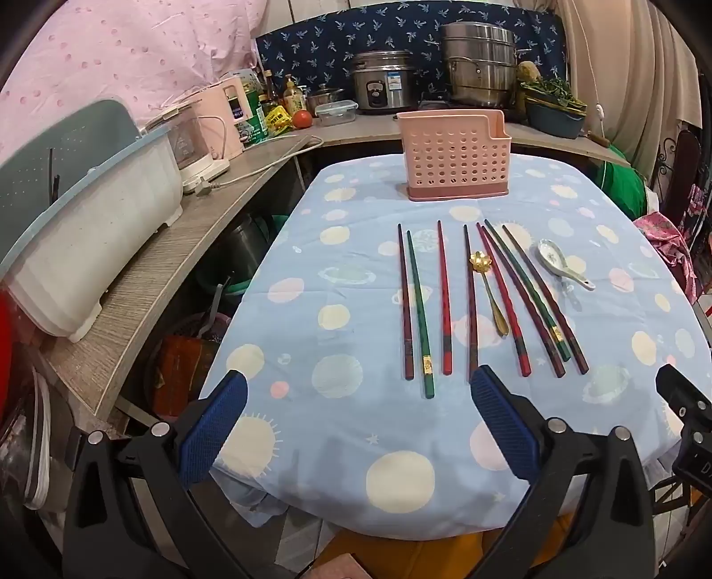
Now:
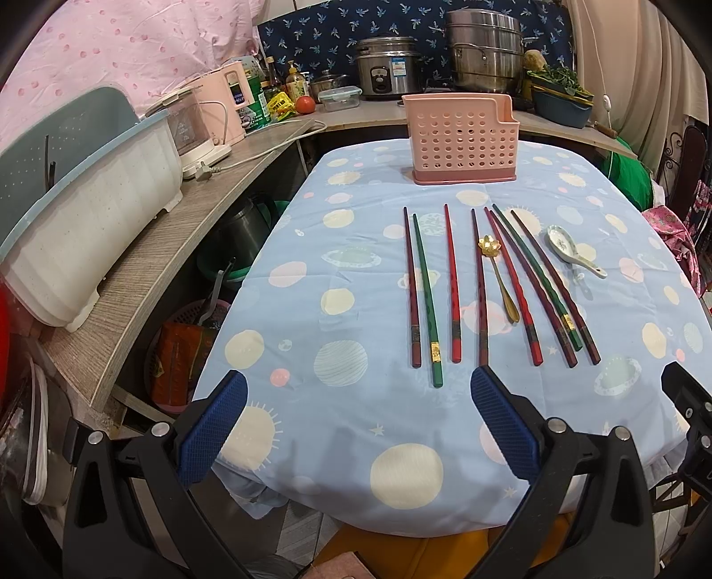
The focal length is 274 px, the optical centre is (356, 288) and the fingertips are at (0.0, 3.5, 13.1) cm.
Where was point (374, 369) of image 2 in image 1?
[369, 381]
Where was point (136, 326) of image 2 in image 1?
[140, 338]
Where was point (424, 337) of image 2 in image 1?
[416, 351]
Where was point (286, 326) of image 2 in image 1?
[285, 341]
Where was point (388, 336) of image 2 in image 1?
[382, 350]
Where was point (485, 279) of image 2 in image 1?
[476, 294]
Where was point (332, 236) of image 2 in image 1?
[329, 253]
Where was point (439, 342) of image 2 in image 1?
[431, 356]
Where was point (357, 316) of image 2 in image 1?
[353, 331]
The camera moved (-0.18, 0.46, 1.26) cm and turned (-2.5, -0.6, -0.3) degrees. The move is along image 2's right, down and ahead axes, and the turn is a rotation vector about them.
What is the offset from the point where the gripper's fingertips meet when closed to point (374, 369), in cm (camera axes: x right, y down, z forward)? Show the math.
In image 1: (369, 381)
Lens distortion: small
Corrected for the turn = (369, 381) rotated by (2.5, 0.6, 0.3) degrees = (371, 368)
Disparity in x = 371 - 374 = -3 px, too small to triangulate
Estimated depth ≈ 22.5 cm
Right of the camera ≈ 1.5 cm
Down from the camera ≈ 6.8 cm
From the fingertips = (right, down, depth) - fingertips = (1.5, 6.8, 22.5) - (0.0, 3.5, 13.1) = (1.5, 3.3, 9.4) cm
Between the fingers? no
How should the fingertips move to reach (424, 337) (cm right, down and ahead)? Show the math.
In image 1: (416, 351)
Lens distortion: small
Corrected for the turn = (416, 351) rotated by (2.5, 0.6, 0.3) degrees = (418, 339)
Disparity in x = 418 - 424 = -6 px, too small to triangulate
Estimated depth ≈ 23.7 cm
Right of the camera ≈ 6.0 cm
Down from the camera ≈ 4.4 cm
From the fingertips = (right, down, depth) - fingertips = (6.0, 4.4, 23.7) - (0.0, 3.5, 13.1) = (6.0, 0.9, 10.6) cm
Between the fingers? no
